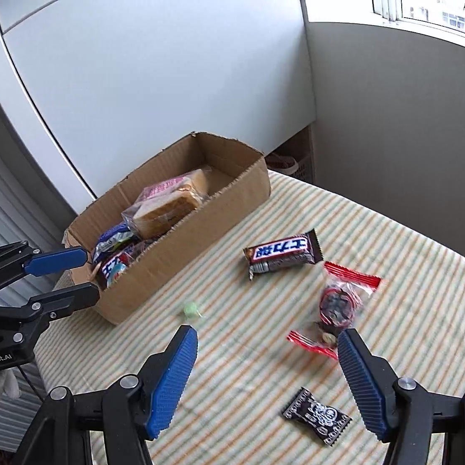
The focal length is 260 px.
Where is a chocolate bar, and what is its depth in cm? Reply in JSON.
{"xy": [283, 253], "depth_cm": 24.7}
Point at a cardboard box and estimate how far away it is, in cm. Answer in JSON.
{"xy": [197, 247], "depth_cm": 27.9}
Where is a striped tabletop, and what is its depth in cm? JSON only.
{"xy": [452, 293], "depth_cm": 20.6}
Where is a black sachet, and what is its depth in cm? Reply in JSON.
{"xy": [316, 417], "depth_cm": 17.2}
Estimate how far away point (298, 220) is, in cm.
28.9
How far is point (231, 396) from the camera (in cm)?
19.8
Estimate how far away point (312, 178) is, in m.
0.87
